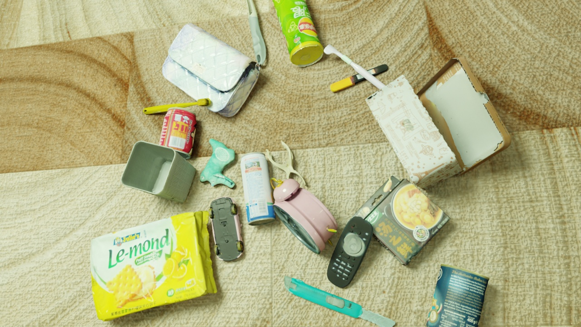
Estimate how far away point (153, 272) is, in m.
0.75
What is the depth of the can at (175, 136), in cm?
85.8
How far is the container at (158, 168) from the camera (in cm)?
81.1
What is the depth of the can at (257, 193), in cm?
79.8
